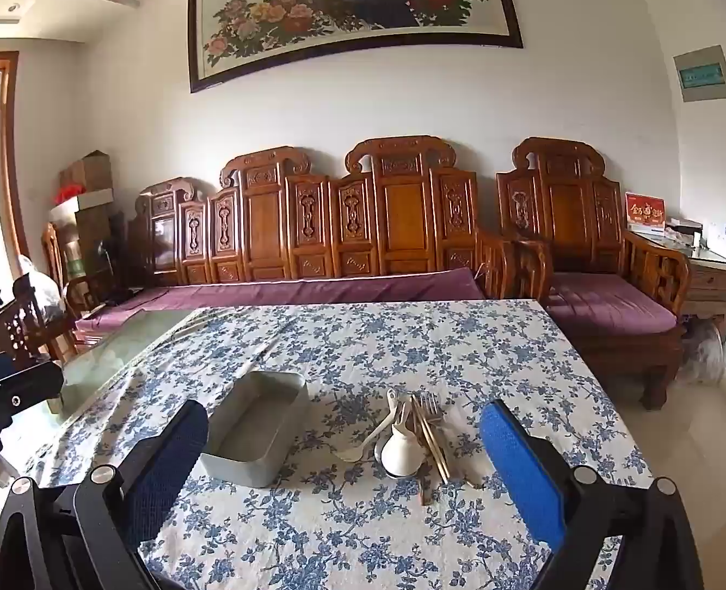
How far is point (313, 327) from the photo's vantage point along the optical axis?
83.3cm

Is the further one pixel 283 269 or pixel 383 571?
pixel 283 269

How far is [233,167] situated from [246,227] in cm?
34.5

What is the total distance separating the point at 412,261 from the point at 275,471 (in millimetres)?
1253

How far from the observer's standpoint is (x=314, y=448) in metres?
0.448

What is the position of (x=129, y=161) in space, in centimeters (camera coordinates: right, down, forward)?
(-153.7, -92.2, 171.0)

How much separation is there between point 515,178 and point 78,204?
95.84 inches

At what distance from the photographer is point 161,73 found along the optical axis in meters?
1.486

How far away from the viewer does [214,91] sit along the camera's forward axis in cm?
150.7

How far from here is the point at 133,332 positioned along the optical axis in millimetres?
893

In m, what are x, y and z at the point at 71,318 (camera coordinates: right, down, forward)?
(-1.670, 0.112, 1.385)

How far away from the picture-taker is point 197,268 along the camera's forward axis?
1736mm

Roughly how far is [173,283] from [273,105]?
1.167 meters

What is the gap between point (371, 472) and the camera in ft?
1.315

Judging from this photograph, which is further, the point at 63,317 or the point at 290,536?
the point at 63,317

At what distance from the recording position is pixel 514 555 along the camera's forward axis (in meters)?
0.252

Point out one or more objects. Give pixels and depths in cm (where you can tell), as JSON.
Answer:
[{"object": "heaped utensils", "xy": [414, 442], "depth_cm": 41.0}, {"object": "empty metal tray", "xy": [259, 442]}]
